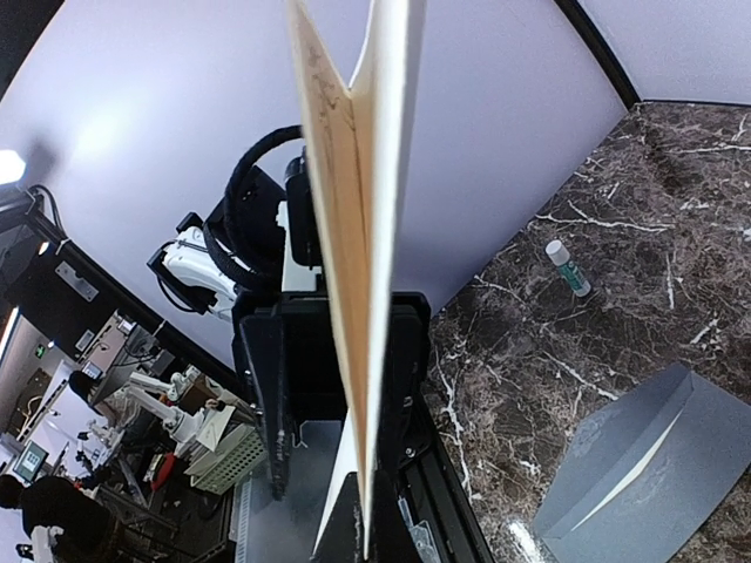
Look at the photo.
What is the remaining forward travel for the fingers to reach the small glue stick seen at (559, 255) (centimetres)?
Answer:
36.2 centimetres
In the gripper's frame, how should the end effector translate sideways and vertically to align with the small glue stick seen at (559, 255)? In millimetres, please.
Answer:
236 millimetres to the right and 78 millimetres down
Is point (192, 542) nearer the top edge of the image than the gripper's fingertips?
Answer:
no
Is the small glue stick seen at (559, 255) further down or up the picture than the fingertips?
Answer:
up
